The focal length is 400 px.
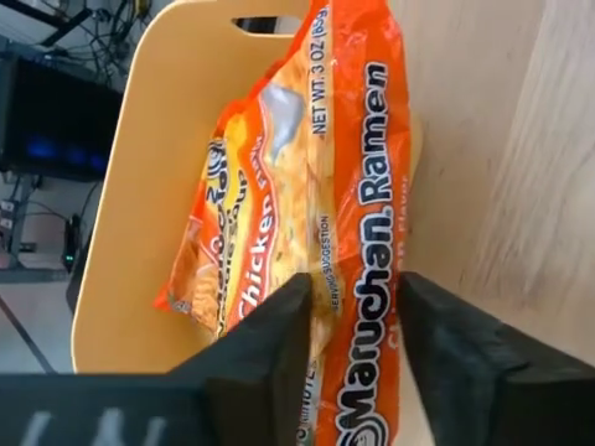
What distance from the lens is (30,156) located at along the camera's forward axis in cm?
190.7

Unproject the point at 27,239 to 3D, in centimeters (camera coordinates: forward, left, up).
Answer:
(267.0, 173.7, -10.9)

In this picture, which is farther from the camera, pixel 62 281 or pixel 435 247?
pixel 62 281

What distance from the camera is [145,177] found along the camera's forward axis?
0.210 metres

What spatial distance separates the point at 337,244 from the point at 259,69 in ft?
0.496

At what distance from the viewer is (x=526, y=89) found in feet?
0.517

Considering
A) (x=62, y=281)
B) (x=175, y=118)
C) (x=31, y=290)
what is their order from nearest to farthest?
1. (x=175, y=118)
2. (x=62, y=281)
3. (x=31, y=290)

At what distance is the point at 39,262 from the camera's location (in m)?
2.539

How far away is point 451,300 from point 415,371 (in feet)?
0.063

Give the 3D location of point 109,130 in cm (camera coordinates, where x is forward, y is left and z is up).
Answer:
(212.3, 96.6, 47.6)

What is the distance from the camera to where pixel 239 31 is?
193 millimetres

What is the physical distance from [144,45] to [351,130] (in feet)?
0.447

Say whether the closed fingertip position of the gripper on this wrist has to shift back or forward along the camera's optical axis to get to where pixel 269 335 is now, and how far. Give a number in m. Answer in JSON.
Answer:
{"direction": "back", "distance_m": 0.038}

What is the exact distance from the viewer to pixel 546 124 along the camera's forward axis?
152mm

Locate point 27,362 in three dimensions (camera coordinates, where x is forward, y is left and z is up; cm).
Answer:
(259.3, 169.5, -88.0)

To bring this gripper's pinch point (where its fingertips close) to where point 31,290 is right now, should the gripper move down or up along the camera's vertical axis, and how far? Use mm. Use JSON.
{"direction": "down", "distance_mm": 417}

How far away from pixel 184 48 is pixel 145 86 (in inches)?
1.01

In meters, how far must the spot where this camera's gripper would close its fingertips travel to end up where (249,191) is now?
0.068

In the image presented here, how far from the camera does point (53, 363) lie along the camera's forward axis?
2368mm

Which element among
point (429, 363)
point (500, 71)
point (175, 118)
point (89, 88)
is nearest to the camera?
point (429, 363)

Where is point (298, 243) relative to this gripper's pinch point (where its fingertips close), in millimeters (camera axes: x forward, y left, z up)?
(5, 16, 14)

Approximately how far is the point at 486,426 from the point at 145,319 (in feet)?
0.677

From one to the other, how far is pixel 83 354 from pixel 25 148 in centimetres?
205.7

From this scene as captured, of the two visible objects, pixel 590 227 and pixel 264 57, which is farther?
pixel 264 57

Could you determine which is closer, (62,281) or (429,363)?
(429,363)

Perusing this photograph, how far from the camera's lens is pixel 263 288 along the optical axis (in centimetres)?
14.0

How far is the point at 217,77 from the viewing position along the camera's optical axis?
0.213m
